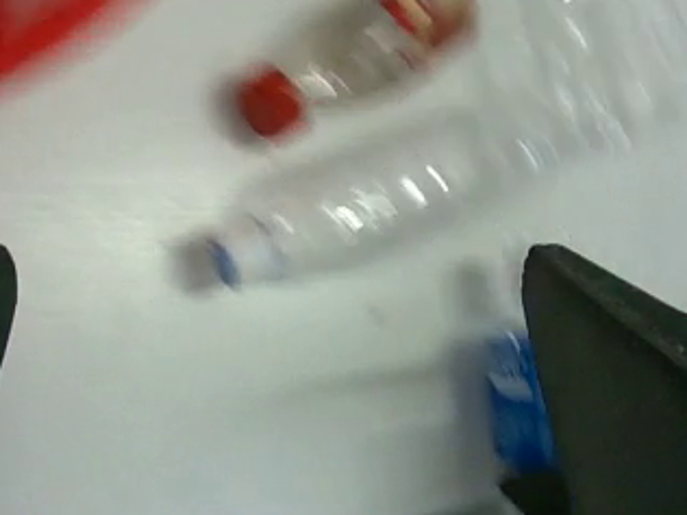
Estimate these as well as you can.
Estimate how far from the lens the point at [64, 479] is.
39.4 cm

Estimate how far from the lens the point at [596, 250] is.
56.4 cm

Estimate how far from the lens the point at [314, 122] is.
46.8 cm

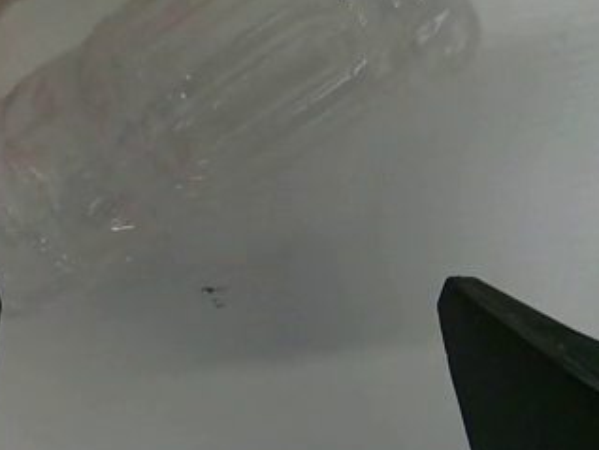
Estimate how far from the lens the point at [332, 251] is.
25.2 cm

Estimate how far from the lens the point at [466, 343] is.
13.9 cm

Estimate how far from the lens the point at [311, 108] is.
23.3 cm

